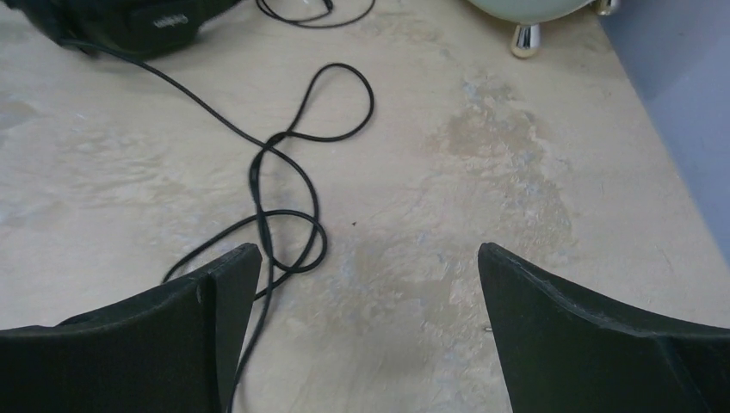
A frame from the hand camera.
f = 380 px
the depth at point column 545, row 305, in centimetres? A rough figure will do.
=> About 9 cm.
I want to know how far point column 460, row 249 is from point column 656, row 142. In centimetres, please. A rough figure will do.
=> About 20 cm.
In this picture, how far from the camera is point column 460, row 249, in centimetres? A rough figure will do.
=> About 25 cm.
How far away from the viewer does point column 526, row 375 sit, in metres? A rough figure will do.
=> About 0.10 m.
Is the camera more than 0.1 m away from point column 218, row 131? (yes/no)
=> Yes.
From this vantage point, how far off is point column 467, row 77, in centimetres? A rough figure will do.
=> About 32 cm.
